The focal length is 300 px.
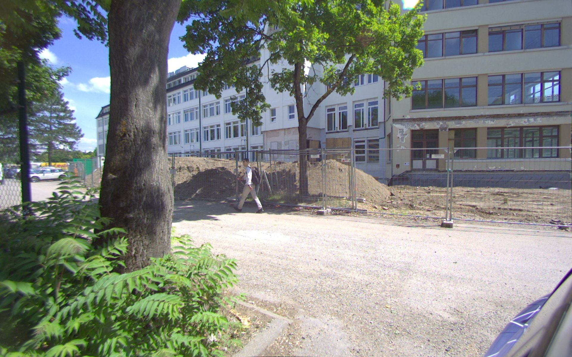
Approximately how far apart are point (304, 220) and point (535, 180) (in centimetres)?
2469

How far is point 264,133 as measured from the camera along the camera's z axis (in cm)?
3925

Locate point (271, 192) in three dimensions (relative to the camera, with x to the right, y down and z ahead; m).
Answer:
(-0.43, 0.68, 12.06)

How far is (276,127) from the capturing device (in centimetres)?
3766

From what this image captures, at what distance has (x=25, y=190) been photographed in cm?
255

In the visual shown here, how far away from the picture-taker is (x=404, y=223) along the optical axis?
7.86 m

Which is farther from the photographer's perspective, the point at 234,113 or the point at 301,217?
the point at 234,113

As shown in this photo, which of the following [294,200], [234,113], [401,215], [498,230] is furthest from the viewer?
[234,113]

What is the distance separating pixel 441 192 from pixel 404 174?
988 cm

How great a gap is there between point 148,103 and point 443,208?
11.1 meters

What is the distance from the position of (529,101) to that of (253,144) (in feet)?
108

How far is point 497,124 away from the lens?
2419 centimetres

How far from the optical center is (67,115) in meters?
55.1

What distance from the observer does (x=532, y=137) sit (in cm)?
2374

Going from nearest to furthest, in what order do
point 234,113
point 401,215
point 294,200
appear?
point 401,215 < point 294,200 < point 234,113

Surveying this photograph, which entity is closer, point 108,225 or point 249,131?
point 108,225

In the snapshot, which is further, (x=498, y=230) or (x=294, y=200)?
(x=294, y=200)

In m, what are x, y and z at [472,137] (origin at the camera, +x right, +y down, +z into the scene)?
(15.90, -3.03, 24.69)

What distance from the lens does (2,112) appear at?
2.70 m

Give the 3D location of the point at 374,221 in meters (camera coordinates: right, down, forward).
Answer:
(2.51, 1.22, 8.03)

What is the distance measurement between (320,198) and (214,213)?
11.9 ft

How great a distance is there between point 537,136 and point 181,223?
108ft

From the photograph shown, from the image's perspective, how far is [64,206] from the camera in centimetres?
210
